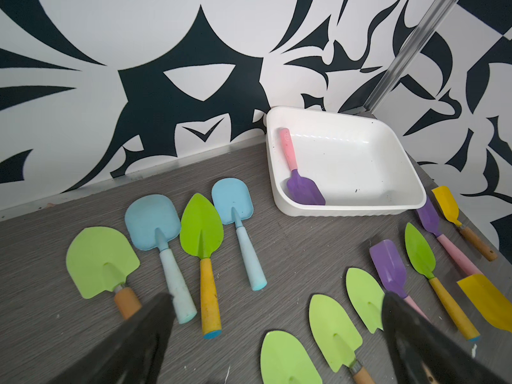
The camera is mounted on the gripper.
- Tell me if the blue shovel at [232, 203] is further right than the fingers. Yes or no?
- no
- Figure out the distance from the fingertips to the purple shovel blade at [384, 252]. I need it in centimeters. No need to be exact.
- Estimated at 41 cm.
- Along the approach axis, how far is the blue shovel at [232, 203] ahead of the jaws, in centimeters? No need to be exact.
- Something like 29 cm.
